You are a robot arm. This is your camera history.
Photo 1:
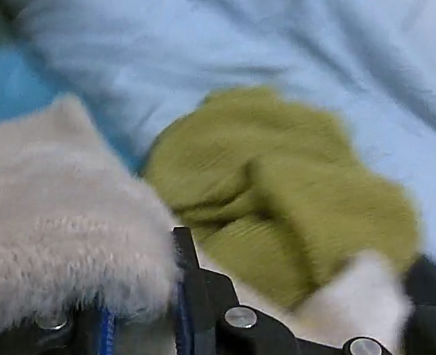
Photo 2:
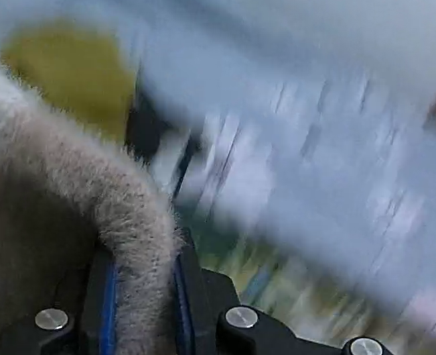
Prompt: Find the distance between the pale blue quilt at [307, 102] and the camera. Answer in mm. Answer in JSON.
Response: {"result_mm": 986}

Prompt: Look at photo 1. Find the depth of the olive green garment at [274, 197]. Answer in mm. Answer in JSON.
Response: {"result_mm": 319}

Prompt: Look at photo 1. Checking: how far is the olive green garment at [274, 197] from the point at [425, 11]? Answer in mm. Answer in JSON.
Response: {"result_mm": 1232}

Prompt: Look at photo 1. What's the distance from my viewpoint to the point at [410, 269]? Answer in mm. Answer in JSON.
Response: {"result_mm": 339}

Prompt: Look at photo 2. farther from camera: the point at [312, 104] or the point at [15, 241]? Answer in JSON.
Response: {"result": "point at [312, 104]"}

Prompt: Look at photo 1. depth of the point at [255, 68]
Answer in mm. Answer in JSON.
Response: {"result_mm": 567}

